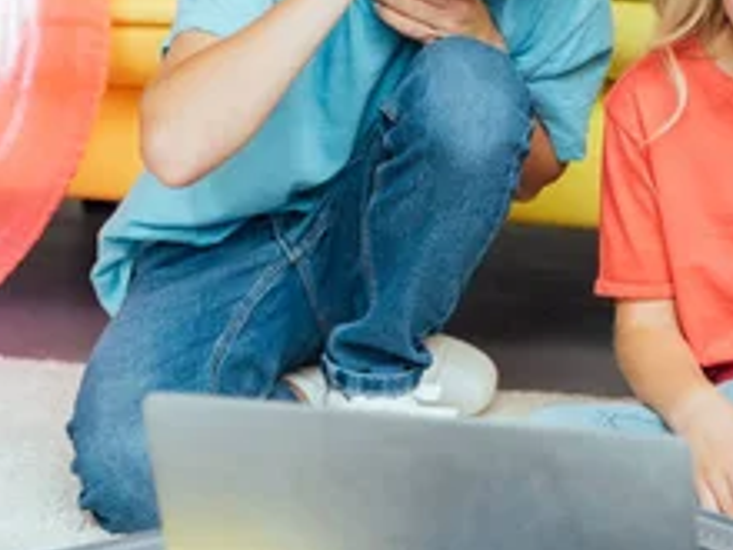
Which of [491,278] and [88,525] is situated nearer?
[88,525]

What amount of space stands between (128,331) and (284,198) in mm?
172

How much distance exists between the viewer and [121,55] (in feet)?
7.66

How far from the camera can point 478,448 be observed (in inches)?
44.0

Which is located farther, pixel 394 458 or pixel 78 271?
pixel 78 271

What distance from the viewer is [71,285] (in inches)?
114

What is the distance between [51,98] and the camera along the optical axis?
2.21 m

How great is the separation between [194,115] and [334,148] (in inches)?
9.6

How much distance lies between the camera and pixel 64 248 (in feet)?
10.4

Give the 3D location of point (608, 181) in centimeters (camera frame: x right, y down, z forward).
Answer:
(19, -7, 189)

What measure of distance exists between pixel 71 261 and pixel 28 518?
1198mm

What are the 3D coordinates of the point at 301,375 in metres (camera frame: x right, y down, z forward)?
(-0.05, 0.08, 2.03)

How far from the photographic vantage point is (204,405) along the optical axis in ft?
3.86

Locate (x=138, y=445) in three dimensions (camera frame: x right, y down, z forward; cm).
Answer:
(-17, 13, 183)

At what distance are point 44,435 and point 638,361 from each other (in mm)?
584

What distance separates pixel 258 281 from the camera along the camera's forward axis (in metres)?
1.98

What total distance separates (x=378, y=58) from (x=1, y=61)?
16.1 inches

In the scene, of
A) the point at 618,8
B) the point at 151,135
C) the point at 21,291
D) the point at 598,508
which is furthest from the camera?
the point at 21,291

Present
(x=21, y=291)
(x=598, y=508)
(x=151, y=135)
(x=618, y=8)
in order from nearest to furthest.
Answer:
(x=598, y=508) → (x=151, y=135) → (x=618, y=8) → (x=21, y=291)

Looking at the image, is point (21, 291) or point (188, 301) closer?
point (188, 301)

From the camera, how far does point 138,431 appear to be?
1.84m

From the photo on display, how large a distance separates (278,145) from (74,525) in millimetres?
352

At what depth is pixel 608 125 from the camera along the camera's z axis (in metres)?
1.90
